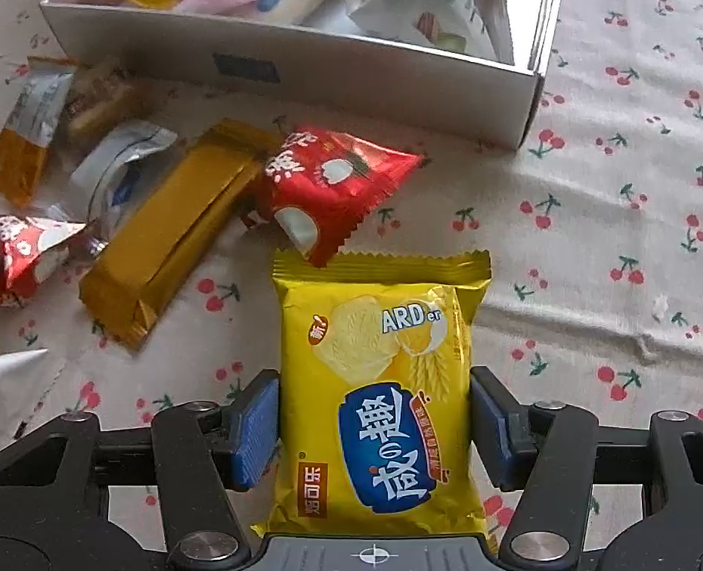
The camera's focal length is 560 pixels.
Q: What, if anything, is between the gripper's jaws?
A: A yellow snack packet with a blue label is between the jaws.
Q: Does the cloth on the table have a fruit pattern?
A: Yes, it has cherries.
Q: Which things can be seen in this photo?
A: Wrapped snacks, an open box, a patterned cloth and a gripper.
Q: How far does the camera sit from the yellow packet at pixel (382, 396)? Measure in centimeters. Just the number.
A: 12.8
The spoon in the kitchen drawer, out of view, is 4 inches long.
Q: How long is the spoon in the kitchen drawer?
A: 4 inches
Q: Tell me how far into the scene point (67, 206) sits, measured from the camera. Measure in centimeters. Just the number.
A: 23.0
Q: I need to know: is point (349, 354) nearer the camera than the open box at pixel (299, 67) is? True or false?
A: true
